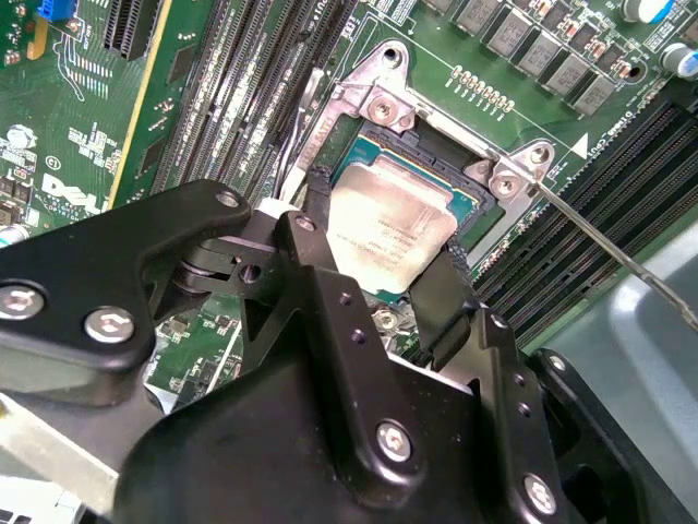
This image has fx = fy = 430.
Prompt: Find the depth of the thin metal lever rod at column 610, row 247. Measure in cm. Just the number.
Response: 10.7

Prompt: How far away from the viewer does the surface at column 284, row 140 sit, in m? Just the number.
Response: 0.137

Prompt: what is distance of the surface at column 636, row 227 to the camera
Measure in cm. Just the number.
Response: 14.8

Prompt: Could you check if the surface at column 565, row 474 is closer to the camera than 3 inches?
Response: no

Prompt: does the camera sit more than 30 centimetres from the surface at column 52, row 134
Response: no

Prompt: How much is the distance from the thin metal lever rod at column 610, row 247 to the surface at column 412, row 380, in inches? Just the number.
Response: 2.5

